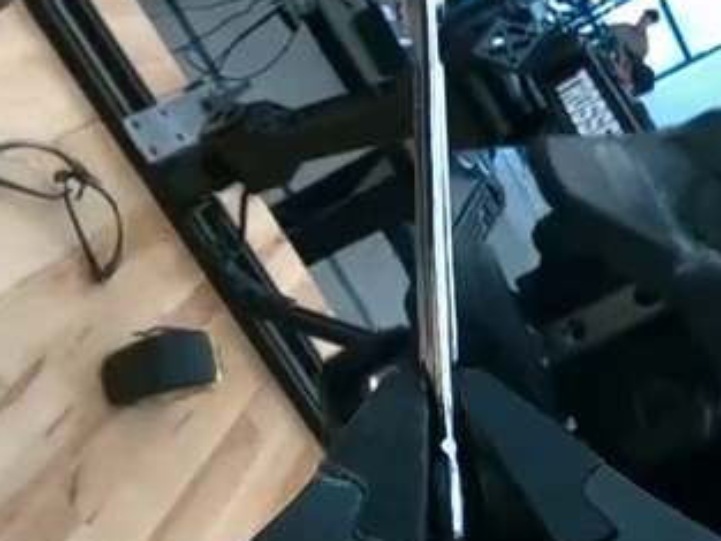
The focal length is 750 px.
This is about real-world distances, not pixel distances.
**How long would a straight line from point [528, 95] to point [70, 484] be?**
Looks like 43 cm.

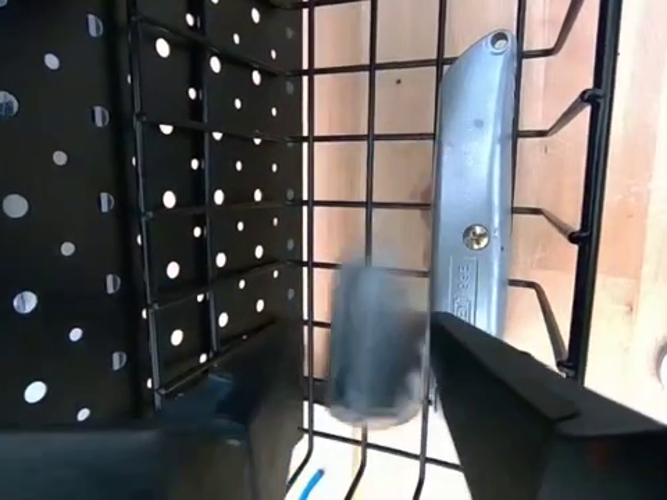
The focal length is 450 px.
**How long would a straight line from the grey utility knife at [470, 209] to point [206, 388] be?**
Looks like 13 cm.

